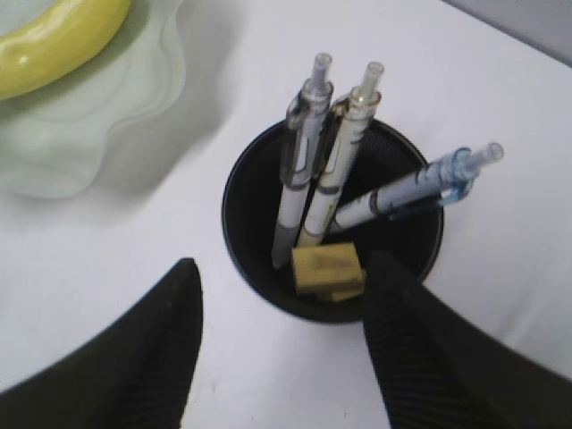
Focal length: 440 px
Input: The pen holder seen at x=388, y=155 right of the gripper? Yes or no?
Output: yes
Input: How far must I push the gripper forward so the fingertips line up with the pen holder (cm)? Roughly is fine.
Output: About 7 cm.
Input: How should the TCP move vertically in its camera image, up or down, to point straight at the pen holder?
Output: I'd say up.
